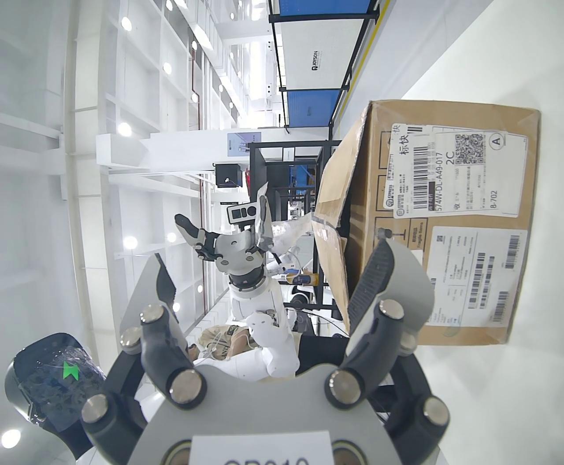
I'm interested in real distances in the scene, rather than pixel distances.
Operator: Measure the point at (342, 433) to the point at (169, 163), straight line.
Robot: 4450 mm
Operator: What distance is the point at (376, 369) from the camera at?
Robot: 63 mm
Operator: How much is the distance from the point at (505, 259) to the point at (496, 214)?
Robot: 46 mm
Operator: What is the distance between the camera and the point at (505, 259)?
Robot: 193 mm
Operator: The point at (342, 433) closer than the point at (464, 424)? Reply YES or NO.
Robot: YES
